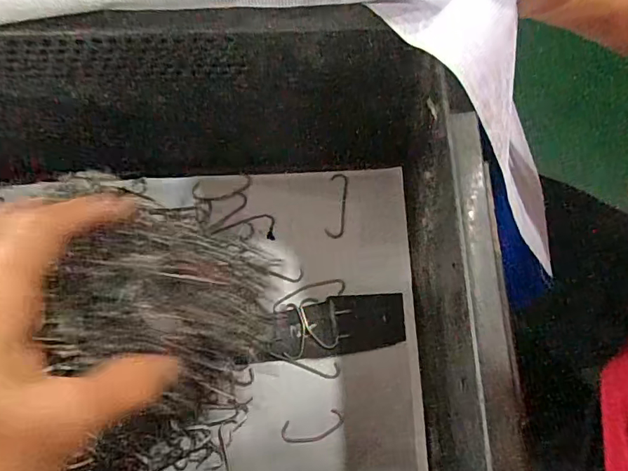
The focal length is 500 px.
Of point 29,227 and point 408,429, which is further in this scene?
point 408,429

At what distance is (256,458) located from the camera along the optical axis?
0.259 metres

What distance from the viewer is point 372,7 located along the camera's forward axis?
217 millimetres

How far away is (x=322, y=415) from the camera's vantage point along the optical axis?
264mm

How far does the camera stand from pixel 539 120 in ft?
1.123

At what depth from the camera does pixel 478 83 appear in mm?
189

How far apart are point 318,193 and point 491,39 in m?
0.149

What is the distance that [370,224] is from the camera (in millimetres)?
295

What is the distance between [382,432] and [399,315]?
0.208 feet

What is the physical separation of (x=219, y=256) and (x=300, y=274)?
0.050 m

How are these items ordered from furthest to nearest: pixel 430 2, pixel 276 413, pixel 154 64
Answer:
pixel 276 413 > pixel 154 64 > pixel 430 2

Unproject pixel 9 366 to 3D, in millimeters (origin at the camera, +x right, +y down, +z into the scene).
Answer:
(-88, 39, 154)

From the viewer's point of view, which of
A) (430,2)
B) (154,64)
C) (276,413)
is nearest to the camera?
(430,2)

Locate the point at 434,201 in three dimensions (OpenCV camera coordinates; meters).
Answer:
(0.056, -0.016, 0.227)

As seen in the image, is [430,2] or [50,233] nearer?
[50,233]

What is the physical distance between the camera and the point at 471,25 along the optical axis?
0.614 feet

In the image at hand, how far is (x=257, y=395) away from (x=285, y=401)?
0.62 inches

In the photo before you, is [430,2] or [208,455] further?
[208,455]

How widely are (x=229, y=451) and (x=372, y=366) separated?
8.7 cm

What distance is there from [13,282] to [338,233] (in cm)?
17.1

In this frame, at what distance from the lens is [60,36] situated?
22.7 centimetres

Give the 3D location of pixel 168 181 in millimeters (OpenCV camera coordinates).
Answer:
(-89, -32, 320)

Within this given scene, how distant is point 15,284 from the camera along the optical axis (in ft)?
0.562
